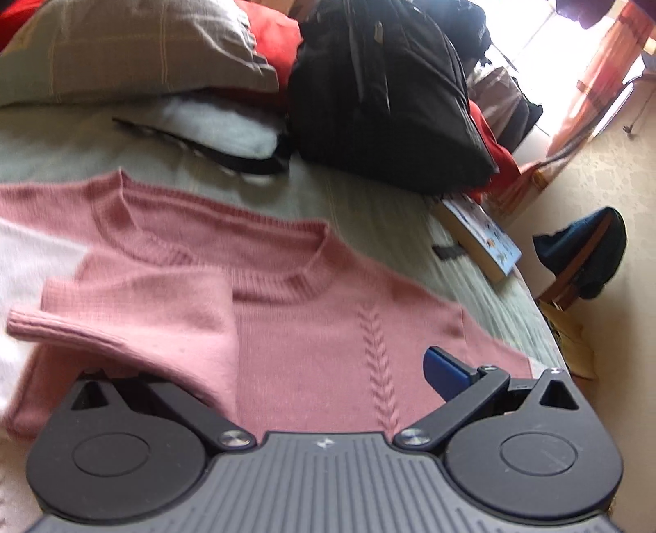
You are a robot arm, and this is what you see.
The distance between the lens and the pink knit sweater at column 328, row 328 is 215 mm.
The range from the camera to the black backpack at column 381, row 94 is 287 mm.
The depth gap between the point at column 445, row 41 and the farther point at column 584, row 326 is 670 mm.
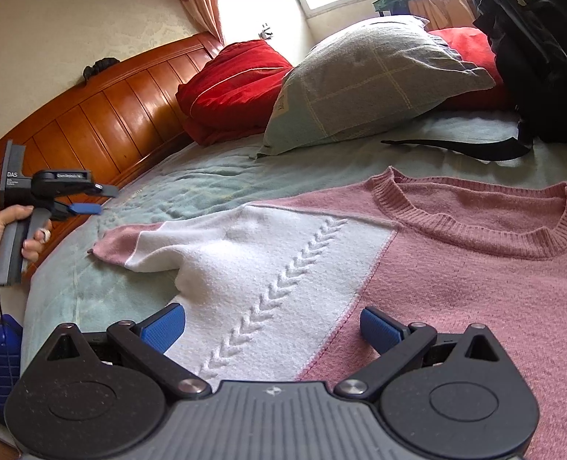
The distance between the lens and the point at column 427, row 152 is 304 mm.
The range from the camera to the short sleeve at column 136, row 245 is 366 mm.
